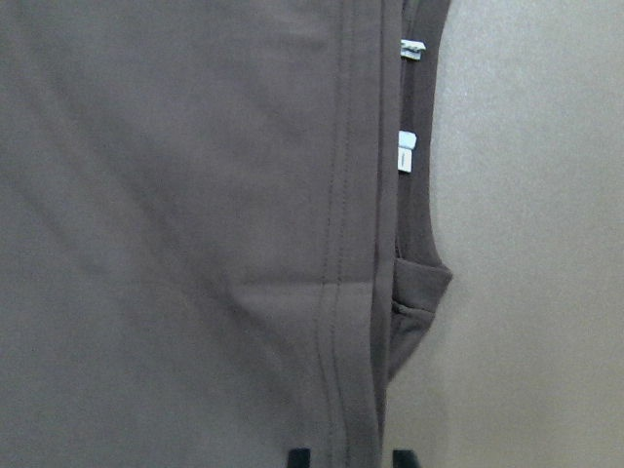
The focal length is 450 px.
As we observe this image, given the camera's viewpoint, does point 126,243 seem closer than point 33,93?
Yes

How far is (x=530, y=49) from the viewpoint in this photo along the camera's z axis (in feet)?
0.711

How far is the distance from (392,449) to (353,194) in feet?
0.342

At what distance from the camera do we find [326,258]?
192mm

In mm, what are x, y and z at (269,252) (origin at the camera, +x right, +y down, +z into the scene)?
(-19, 8, 194)

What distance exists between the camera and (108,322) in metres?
0.190

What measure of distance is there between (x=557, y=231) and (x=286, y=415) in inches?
5.37

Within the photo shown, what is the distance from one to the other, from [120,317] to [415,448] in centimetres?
13.1

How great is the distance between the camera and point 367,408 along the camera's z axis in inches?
6.86

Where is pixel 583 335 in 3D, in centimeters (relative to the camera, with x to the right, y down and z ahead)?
(10.8, 4.1, 18.0)

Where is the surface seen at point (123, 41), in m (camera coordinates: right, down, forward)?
(-0.096, -0.097, 0.228)

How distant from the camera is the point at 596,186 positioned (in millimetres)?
196

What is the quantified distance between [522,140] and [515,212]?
34 mm

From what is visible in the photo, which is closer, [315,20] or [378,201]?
[378,201]

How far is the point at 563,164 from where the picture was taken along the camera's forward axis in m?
0.200

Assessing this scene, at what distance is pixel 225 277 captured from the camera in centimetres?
19.2

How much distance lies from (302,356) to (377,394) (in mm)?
33

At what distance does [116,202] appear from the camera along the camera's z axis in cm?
20.4

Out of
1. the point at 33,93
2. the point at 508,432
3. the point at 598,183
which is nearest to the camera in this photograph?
the point at 508,432

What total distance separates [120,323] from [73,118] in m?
0.103

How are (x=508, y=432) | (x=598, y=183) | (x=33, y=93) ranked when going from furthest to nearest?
(x=33, y=93), (x=598, y=183), (x=508, y=432)

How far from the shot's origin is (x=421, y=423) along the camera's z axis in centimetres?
17.4

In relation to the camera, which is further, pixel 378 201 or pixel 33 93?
pixel 33 93
